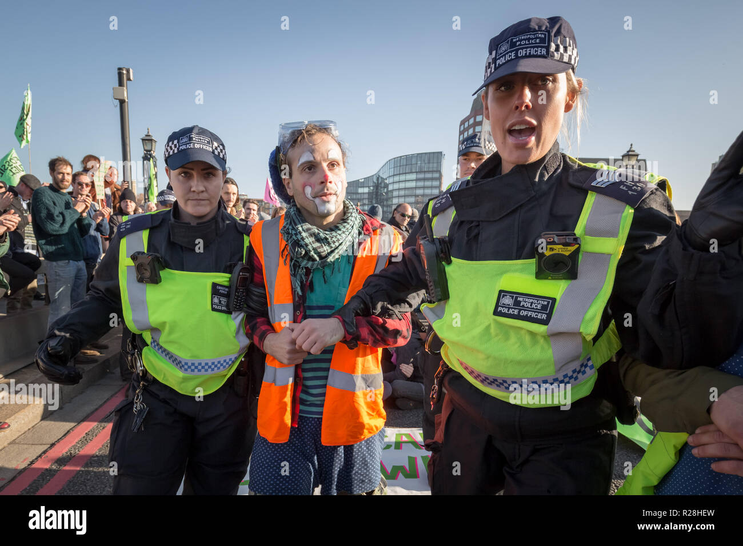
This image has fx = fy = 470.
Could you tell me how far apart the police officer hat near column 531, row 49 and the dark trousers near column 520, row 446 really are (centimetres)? I get 85.7 cm.
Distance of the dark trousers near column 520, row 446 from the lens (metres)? Maybe 1.014 m.
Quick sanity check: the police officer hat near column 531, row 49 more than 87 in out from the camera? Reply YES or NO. NO
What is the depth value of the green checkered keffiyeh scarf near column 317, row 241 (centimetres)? Its depth is about 132.7 cm.
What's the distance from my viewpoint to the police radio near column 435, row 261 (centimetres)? Approximately 112.7 cm.
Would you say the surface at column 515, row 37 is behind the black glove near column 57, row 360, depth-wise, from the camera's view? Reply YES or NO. NO
